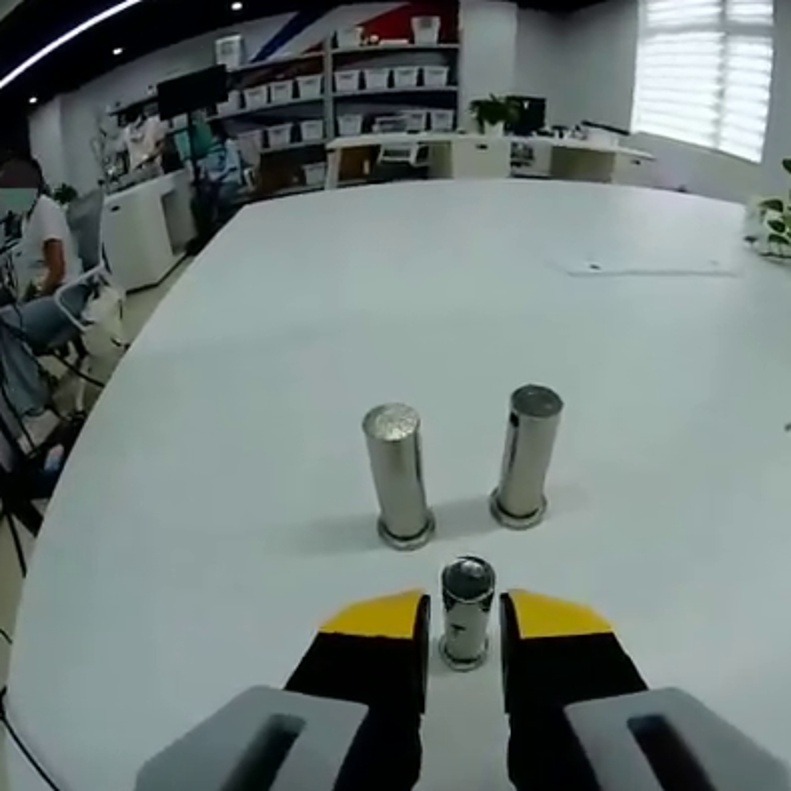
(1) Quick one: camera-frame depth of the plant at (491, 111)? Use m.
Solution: 2.620 metres
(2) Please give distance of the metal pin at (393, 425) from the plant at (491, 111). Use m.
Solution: 3.359 metres
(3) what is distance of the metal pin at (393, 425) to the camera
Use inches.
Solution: 5.6 inches
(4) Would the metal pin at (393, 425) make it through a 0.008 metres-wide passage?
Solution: No
